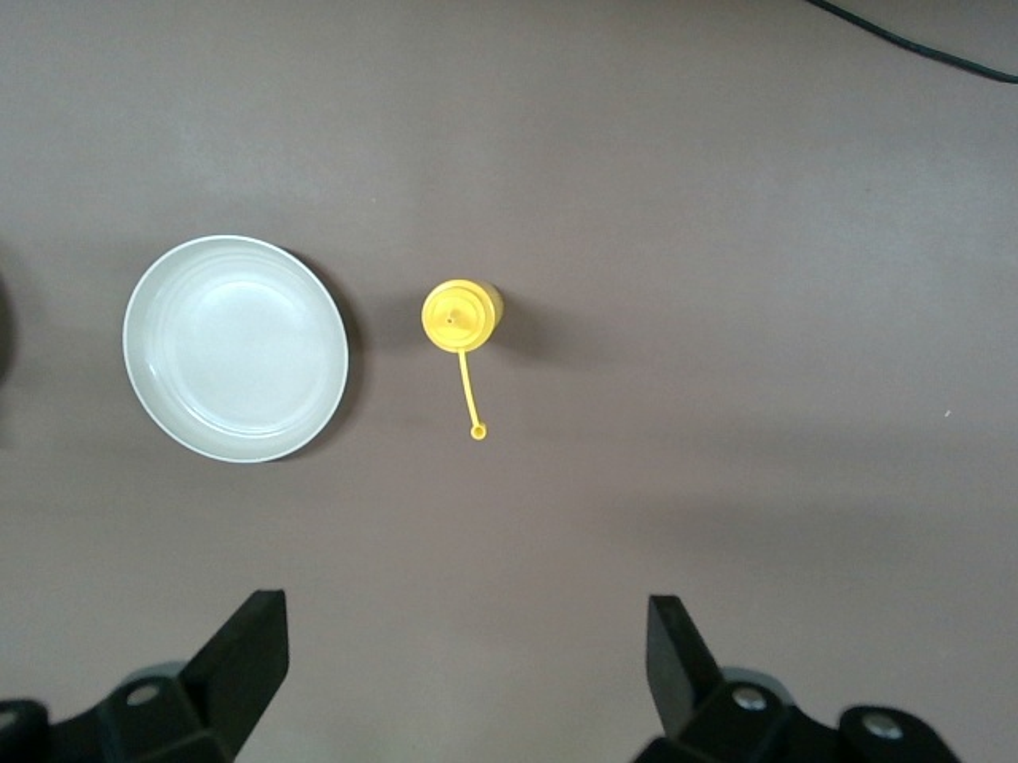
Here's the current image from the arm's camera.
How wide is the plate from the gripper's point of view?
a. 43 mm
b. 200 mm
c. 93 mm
b
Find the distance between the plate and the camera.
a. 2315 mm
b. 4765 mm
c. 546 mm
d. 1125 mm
c
